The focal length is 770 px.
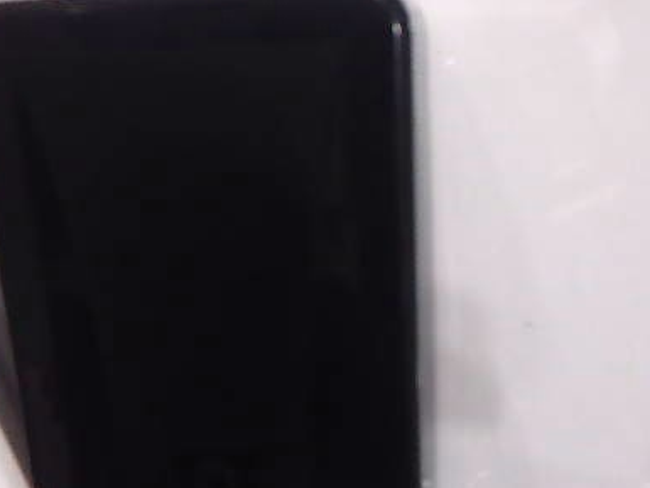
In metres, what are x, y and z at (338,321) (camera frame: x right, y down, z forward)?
(0.002, 0.010, 0.098)

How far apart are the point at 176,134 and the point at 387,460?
50 mm

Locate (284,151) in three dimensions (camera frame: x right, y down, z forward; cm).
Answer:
(-0.5, -1.1, 9.5)

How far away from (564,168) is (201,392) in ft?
0.183

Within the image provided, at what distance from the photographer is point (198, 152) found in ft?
0.313

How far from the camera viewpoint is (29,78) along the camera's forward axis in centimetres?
9.3

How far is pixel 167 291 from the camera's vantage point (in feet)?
0.320

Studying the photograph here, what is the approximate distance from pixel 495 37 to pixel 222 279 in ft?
0.152

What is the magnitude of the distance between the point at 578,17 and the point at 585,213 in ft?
0.081

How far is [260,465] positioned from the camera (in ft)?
0.332

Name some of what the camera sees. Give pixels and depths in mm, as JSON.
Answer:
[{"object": "glossy whiteboard", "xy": [642, 179], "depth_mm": 100}, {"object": "black eraser", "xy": [210, 330], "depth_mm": 99}]

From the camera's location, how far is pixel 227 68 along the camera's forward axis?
0.094 m

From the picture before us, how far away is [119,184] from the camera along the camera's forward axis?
0.096m

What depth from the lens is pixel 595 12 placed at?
0.097 metres

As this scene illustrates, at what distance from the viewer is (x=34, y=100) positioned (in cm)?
9.4
